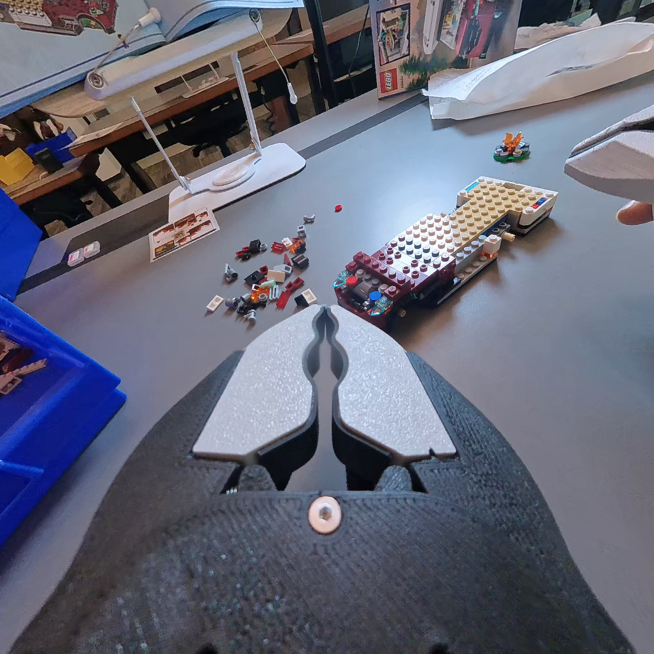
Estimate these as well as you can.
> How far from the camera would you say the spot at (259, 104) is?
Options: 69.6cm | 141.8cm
141.8cm
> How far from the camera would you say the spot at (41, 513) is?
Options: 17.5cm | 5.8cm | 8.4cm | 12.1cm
17.5cm
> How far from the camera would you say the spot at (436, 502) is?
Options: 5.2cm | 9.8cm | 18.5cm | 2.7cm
5.2cm
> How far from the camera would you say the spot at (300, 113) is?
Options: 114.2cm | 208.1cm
208.1cm
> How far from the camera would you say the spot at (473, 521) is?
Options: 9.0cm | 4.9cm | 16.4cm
4.9cm
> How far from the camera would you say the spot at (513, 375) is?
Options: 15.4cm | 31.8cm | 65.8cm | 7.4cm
15.4cm
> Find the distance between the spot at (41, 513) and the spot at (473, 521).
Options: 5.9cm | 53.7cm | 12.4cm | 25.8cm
25.8cm
